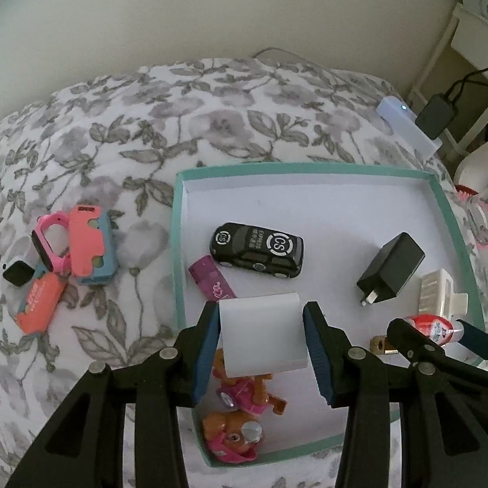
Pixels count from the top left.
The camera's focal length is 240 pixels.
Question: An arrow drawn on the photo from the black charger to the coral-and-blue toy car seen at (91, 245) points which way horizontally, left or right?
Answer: left

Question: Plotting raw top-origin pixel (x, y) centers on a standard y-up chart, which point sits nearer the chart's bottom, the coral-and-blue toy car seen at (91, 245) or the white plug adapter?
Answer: the coral-and-blue toy car

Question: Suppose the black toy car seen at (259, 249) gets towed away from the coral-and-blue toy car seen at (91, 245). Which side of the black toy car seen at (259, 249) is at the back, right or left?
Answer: left

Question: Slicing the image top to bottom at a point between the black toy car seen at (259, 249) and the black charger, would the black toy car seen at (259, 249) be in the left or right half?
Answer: left

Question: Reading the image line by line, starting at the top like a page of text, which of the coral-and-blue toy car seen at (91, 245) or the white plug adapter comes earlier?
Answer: the coral-and-blue toy car

